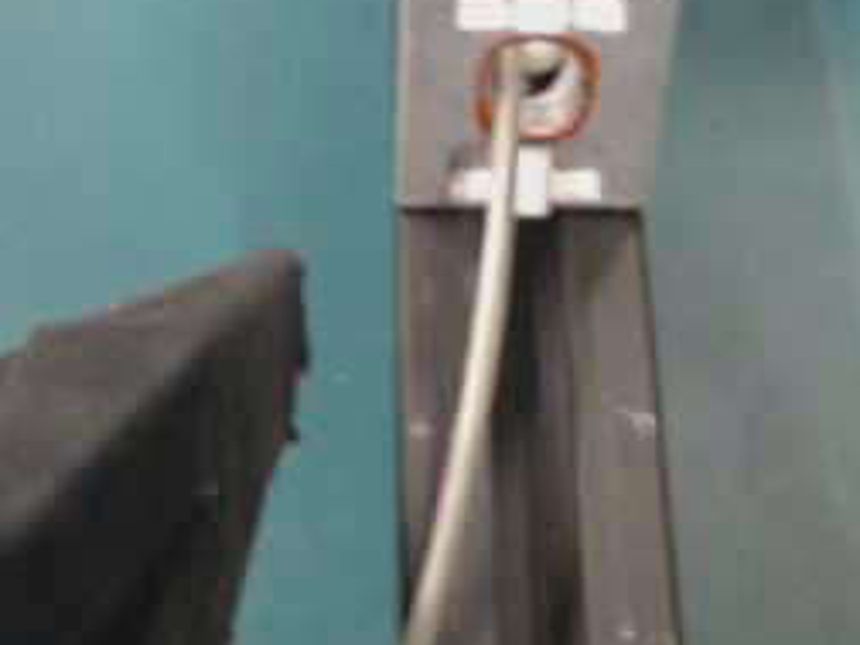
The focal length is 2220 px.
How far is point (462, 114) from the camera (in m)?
0.17
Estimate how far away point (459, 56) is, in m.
0.16
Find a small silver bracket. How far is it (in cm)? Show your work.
Position in the image: (588, 8)
Edge pixels: (401, 70), (667, 74)
Size in the image = √((667 − 401)² + (74 − 70)²) = 266 px
Real size ≈ 1.9 cm
Distance from the camera = focal length × real size / size in the image = 2220 × 1.9 / 266 = 15.9 cm
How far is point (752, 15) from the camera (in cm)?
24.1
